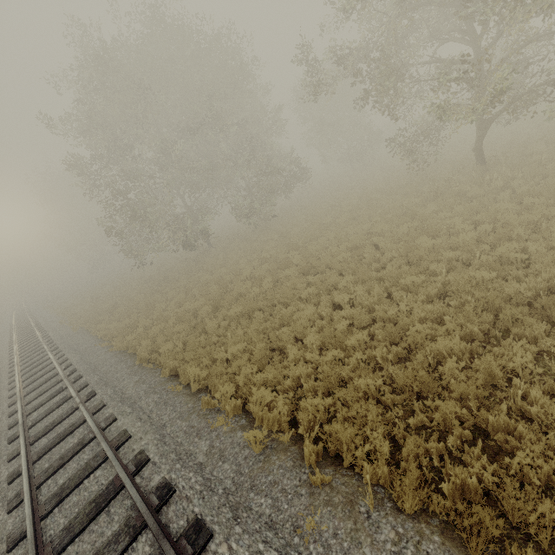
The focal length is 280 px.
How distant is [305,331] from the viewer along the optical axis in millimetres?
8172

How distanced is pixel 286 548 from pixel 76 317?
86.7 ft

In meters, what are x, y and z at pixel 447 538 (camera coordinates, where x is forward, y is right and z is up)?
(3.24, 1.99, -3.04)

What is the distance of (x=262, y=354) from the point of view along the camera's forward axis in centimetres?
802

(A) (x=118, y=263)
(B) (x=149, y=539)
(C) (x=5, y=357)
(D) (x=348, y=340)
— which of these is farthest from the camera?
(A) (x=118, y=263)

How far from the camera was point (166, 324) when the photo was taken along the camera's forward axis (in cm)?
1305

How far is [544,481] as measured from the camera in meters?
3.52

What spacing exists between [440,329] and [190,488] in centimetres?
584

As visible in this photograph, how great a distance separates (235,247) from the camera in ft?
71.6

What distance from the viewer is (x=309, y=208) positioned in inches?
944

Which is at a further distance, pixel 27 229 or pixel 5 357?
pixel 27 229

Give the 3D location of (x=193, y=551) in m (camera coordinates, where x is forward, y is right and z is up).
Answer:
(3.88, -1.17, -3.82)

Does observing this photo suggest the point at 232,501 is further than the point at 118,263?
No

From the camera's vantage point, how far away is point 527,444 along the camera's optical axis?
3.72 meters

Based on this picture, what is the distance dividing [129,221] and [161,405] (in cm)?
1629

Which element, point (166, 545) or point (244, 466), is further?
point (244, 466)

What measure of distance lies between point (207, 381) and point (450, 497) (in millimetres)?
6511

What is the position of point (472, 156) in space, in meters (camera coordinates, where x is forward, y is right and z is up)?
(17.81, 12.50, 7.77)

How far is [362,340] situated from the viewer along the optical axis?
6691 millimetres

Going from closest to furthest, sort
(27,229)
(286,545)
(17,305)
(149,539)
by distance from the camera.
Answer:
(286,545) → (149,539) → (17,305) → (27,229)
